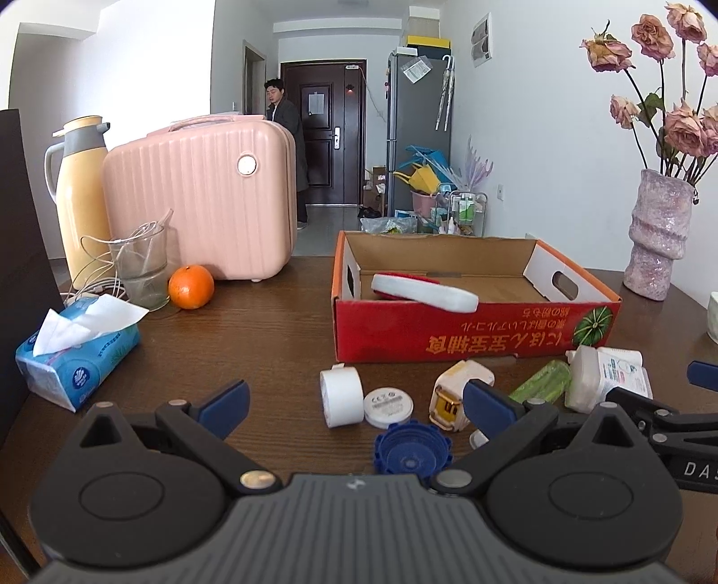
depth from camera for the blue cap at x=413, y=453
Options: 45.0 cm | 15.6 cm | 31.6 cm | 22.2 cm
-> 22.2 cm
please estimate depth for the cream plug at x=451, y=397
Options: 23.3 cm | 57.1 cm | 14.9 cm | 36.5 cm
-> 23.3 cm
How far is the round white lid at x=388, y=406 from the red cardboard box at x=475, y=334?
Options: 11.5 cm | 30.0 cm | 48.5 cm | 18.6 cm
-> 11.5 cm
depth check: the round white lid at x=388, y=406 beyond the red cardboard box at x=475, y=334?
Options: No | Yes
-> No
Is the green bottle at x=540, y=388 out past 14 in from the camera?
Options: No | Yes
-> No
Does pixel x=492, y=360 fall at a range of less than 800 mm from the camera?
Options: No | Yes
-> Yes
